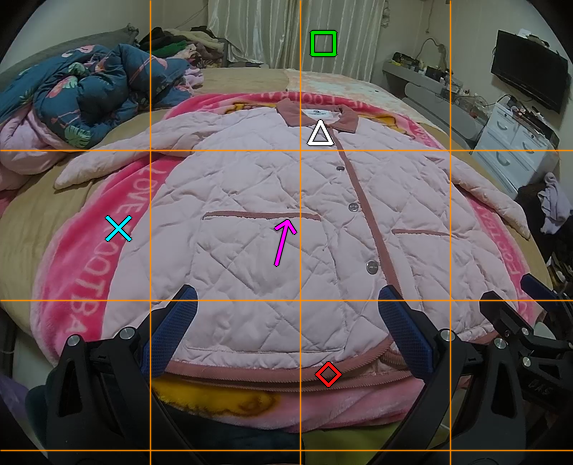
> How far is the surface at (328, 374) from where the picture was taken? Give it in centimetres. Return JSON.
{"answer_cm": 15.2}
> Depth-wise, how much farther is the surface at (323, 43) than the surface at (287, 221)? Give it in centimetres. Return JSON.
{"answer_cm": 169.0}
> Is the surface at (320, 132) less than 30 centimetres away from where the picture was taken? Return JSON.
{"answer": false}
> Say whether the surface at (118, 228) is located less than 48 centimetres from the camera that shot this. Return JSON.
{"answer": true}
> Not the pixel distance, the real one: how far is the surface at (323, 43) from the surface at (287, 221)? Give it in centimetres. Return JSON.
{"answer_cm": 282.8}
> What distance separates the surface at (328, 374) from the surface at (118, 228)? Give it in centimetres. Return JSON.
{"answer_cm": 31.6}
